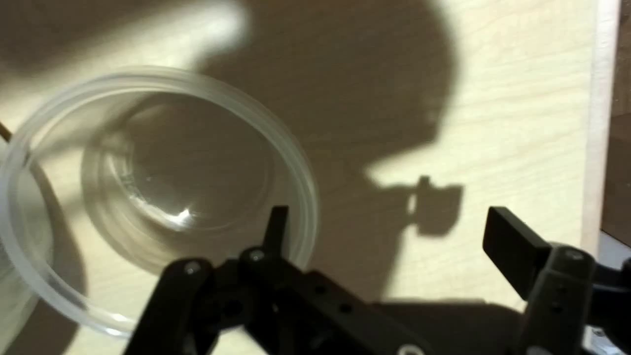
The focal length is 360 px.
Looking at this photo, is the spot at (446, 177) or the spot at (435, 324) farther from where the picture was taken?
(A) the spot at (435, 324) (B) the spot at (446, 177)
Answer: (B)
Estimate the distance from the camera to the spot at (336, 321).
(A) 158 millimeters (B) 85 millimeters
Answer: (B)
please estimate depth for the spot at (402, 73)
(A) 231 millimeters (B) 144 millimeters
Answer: (A)
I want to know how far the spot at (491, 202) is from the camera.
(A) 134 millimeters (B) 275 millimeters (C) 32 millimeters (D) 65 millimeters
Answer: (B)
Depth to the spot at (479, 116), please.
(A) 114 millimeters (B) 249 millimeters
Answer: (B)
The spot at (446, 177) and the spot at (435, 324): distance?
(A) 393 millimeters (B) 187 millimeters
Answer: (B)
